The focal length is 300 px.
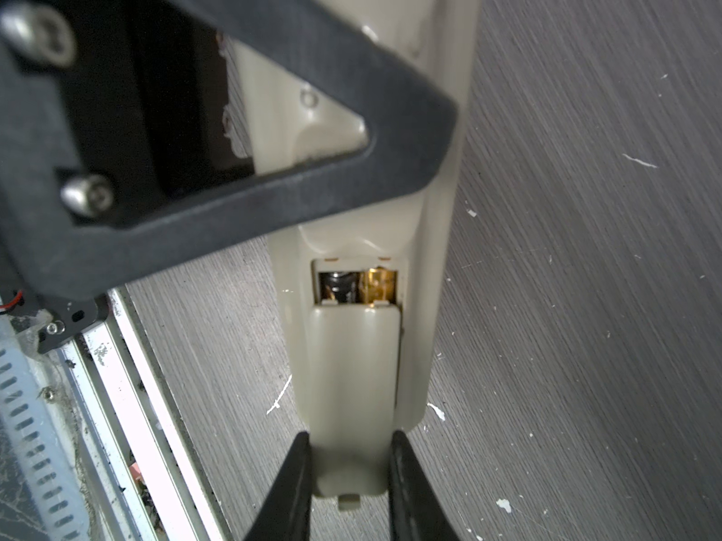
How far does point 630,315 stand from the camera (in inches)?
8.41

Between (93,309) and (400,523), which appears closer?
(400,523)

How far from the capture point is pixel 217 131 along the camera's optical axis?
0.286ft

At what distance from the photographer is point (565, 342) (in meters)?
0.215

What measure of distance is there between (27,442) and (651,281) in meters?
0.474

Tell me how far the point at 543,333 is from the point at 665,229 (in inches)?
4.07

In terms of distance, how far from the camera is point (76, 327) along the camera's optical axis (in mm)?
223

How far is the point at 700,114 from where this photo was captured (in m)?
0.215

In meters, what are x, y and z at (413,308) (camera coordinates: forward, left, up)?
(0.076, -0.013, -0.009)

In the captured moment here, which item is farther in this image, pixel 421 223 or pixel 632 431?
pixel 632 431

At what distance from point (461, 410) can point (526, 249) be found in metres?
0.116

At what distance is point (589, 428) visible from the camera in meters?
0.213

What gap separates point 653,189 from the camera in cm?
21.5

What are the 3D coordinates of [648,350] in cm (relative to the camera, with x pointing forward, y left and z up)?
(21.3, -19.4, -5.1)

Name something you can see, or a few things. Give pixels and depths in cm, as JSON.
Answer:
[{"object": "table", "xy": [592, 280], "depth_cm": 21.5}, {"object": "cover", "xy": [354, 364], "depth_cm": 7.3}, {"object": "batteries", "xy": [358, 286], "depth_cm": 7.3}, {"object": "remote", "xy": [433, 263], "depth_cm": 7.5}]

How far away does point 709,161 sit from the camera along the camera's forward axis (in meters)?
0.214

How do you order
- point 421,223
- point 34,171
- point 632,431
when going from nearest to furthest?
point 34,171
point 421,223
point 632,431

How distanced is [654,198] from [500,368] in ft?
0.491
